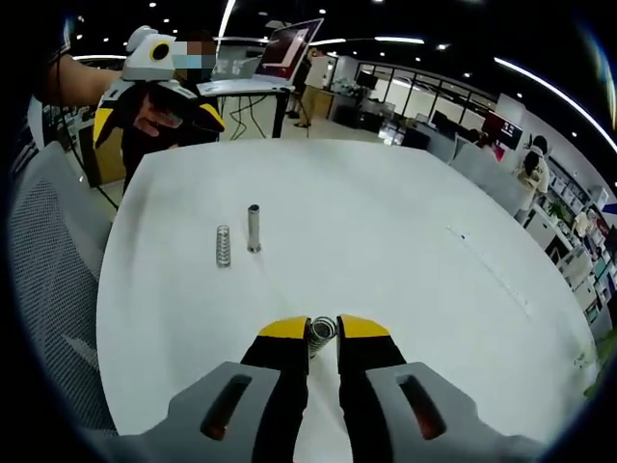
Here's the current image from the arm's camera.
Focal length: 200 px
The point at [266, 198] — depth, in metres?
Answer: 0.307 metres
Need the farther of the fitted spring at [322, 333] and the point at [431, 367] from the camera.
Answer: the point at [431, 367]
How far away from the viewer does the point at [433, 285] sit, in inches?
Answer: 9.2 inches
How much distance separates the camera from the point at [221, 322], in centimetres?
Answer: 15.2 centimetres
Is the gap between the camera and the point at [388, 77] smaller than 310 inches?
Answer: yes
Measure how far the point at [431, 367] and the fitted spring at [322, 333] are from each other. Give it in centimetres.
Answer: 13.6 centimetres
